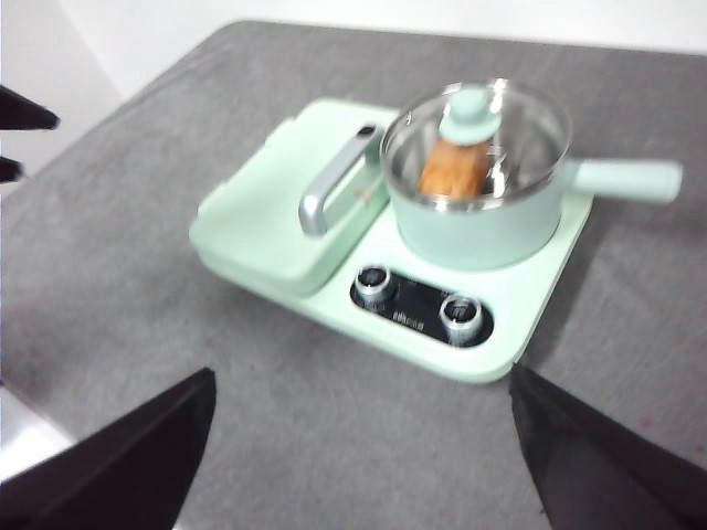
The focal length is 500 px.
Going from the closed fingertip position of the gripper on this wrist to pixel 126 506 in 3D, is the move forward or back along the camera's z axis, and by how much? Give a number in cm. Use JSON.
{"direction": "back", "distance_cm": 3.9}

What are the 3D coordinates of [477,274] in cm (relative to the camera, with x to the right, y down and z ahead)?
(10.3, 1.0, 44.5)

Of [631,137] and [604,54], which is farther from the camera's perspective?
[604,54]

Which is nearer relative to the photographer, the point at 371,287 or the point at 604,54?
the point at 371,287

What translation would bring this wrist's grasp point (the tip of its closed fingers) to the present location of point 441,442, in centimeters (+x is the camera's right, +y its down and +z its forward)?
(6.5, 11.9, 29.2)

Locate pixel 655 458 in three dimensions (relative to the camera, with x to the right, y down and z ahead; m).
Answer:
(0.047, 0.031, 0.079)

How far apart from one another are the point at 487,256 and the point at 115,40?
1.348 m

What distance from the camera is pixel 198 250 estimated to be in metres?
0.516

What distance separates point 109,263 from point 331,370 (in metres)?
0.359

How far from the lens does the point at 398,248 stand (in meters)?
0.484

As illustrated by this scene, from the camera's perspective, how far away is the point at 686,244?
48.1cm

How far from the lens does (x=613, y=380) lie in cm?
41.6

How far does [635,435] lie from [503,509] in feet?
1.089

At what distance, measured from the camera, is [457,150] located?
0.424m

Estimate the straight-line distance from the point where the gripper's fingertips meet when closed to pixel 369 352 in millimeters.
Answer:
364

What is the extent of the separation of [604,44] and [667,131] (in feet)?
0.704

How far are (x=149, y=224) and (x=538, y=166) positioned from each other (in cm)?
50.7

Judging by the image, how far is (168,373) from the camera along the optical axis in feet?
1.706

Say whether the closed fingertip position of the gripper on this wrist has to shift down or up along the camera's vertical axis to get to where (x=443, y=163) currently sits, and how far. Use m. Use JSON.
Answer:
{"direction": "up", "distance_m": 0.114}

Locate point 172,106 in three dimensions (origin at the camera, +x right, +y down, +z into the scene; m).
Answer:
(-0.333, -0.276, 0.880)

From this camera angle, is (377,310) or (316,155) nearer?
(377,310)

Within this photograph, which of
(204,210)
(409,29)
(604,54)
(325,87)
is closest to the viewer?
(204,210)

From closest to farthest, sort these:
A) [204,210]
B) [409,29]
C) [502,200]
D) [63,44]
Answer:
[502,200], [204,210], [409,29], [63,44]

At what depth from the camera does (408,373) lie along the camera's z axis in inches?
18.08

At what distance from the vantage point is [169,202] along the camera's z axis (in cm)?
70.3

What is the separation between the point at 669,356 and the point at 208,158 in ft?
2.095

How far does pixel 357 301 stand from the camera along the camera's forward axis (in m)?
0.450
